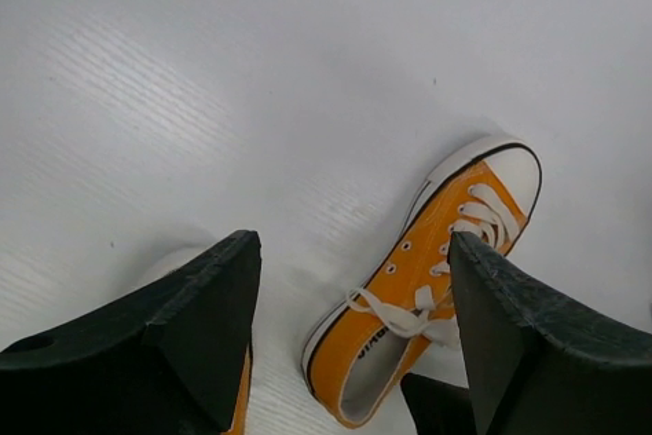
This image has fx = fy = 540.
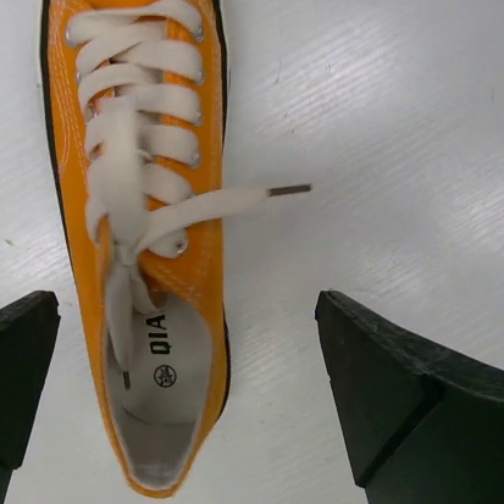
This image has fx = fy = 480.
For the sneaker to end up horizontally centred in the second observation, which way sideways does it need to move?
right

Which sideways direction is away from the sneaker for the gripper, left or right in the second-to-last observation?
left

